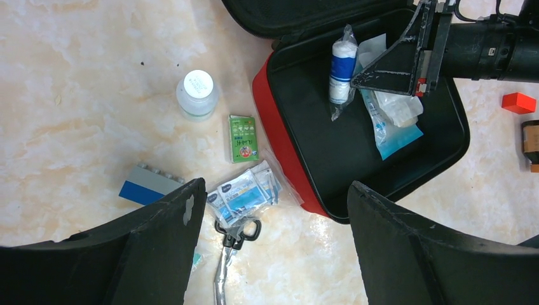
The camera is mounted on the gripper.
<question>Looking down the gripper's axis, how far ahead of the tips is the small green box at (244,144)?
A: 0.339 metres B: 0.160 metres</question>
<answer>B</answer>
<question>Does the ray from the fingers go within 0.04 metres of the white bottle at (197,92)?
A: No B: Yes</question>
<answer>A</answer>
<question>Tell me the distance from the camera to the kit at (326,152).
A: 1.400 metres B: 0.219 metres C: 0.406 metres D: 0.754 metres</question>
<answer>C</answer>
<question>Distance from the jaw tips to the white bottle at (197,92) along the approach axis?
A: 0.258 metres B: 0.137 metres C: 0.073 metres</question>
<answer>B</answer>
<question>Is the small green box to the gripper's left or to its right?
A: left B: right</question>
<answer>A</answer>
